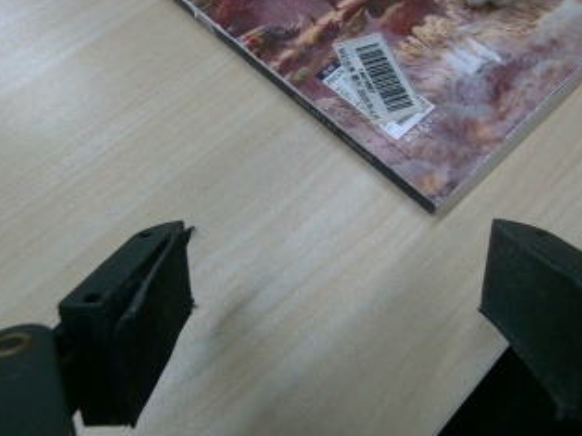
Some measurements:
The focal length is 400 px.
Measuring x from the photo's centre, increasing to the right, is the white barcode sticker located at 382,88's horizontal error positive or negative? positive
Suppose the right side of the image were blacked out. Would the white barcode sticker located at 382,88 be hidden? yes
